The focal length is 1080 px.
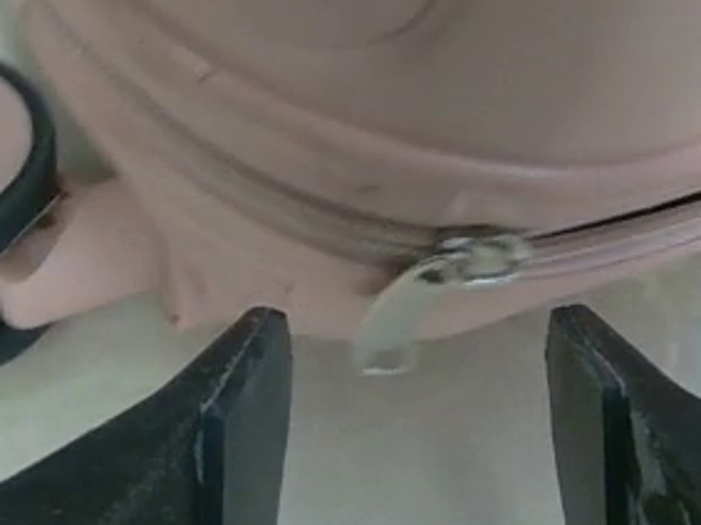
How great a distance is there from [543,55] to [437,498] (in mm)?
170

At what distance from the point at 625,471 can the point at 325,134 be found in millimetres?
64

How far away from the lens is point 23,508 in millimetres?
81

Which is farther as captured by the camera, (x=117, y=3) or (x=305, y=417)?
(x=305, y=417)

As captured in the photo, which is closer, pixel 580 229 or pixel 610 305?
pixel 580 229

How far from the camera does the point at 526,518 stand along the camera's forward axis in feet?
0.896

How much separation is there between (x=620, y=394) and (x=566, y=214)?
0.055 metres

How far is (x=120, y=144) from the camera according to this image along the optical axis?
0.584 ft

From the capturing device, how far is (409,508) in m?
0.267

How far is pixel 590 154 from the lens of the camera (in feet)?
0.459

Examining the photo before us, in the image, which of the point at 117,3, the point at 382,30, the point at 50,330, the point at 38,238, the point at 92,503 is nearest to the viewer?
the point at 92,503

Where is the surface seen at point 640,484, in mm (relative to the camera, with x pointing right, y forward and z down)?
(23, 84, 17)

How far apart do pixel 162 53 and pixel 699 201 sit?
0.089 m

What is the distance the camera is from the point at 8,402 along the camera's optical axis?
0.821 feet

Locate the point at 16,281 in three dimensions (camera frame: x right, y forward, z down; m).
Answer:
(-0.065, 0.217, 0.003)

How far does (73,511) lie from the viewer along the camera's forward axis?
79mm

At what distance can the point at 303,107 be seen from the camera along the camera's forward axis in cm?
13.6

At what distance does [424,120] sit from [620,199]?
0.039 meters

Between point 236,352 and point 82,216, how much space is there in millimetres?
111

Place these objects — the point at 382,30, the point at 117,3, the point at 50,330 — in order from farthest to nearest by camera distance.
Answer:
the point at 50,330, the point at 117,3, the point at 382,30

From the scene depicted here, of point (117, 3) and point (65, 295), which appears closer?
point (117, 3)

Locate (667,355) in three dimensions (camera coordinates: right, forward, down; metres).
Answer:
(0.088, 0.295, 0.025)

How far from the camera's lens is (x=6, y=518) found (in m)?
0.077
